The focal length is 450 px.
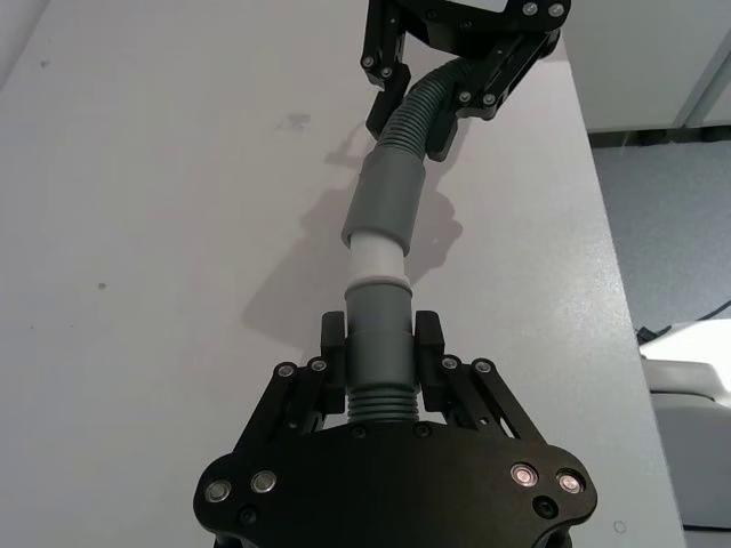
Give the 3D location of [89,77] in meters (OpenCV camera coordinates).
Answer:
(-0.235, -0.170, 0.380)

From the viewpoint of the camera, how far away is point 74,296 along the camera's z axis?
0.255 m

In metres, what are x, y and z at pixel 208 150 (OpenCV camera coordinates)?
(-0.114, -0.092, 0.327)

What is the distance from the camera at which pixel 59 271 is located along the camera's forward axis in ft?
0.868

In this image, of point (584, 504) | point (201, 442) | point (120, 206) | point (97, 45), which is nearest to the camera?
point (584, 504)

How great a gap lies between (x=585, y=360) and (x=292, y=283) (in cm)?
16.5

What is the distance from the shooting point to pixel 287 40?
0.419 m

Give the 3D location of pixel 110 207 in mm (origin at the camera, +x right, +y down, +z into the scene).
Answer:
(-167, -45, 294)

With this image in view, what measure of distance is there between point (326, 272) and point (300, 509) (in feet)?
0.601

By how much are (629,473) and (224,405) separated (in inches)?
7.60

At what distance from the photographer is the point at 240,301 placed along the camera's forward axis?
25.4 cm

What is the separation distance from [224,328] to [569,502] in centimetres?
19.6

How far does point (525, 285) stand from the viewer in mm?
262

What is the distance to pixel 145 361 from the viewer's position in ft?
0.763

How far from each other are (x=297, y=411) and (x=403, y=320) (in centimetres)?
4.7

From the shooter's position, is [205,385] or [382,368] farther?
[205,385]

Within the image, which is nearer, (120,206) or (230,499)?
(230,499)

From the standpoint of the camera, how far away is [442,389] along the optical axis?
5.34 inches

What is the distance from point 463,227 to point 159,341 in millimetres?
192

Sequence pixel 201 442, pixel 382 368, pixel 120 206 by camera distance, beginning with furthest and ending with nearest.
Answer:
pixel 120 206
pixel 201 442
pixel 382 368

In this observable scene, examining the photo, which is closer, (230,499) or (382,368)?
(230,499)

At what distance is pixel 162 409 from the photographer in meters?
0.219

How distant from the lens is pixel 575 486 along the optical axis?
91 millimetres
